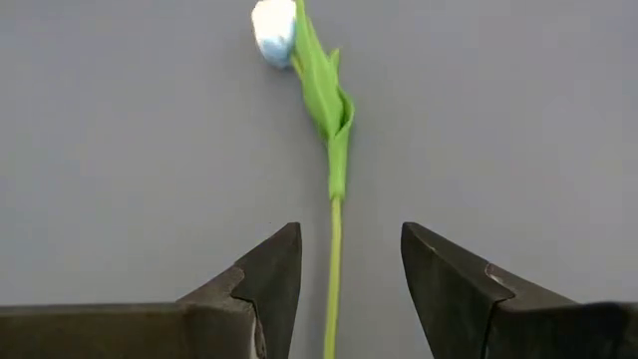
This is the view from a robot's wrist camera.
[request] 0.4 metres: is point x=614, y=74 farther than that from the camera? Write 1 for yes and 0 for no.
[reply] 0
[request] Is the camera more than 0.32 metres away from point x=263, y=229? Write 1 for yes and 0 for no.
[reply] 0
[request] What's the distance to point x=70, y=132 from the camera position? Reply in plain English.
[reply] Around 0.175 metres.
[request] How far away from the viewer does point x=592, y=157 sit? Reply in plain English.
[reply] Roughly 0.183 metres from the viewpoint.
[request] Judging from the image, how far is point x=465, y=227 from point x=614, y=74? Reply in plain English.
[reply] Just about 0.164 metres.
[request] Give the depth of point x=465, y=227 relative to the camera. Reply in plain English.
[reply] 0.160 metres or so.
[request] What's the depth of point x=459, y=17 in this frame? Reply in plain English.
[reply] I'd say 0.231 metres.
